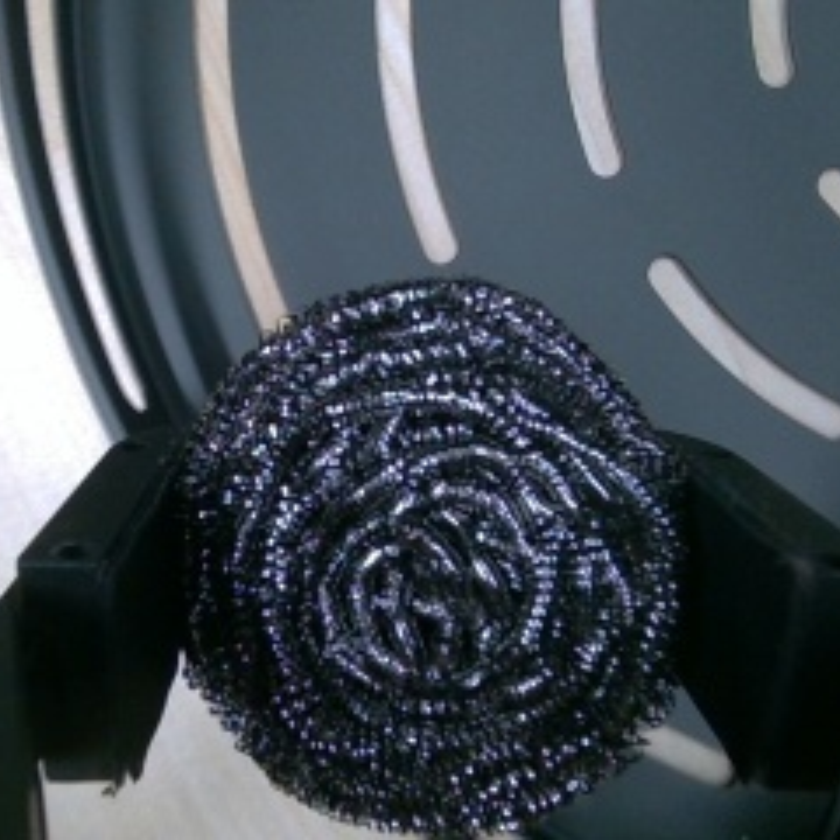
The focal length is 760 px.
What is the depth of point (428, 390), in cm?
6.9
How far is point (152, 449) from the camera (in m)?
0.087
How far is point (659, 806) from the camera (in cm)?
17.0
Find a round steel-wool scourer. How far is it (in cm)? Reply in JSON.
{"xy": [435, 477], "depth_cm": 6.7}
